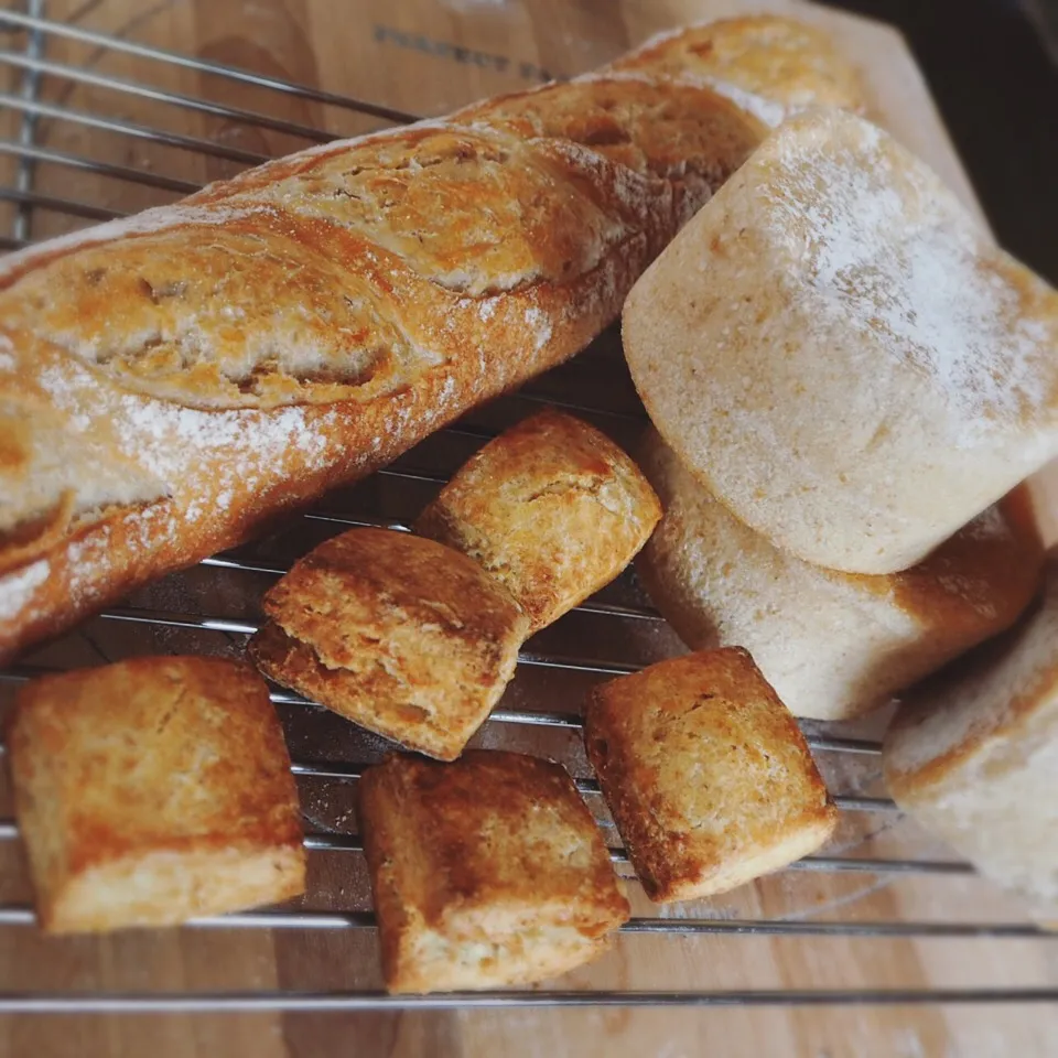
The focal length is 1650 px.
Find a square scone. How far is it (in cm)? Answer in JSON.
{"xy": [153, 794], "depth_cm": 27.9}
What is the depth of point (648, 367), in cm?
34.1
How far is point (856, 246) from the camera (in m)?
0.34
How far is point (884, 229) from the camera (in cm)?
34.6
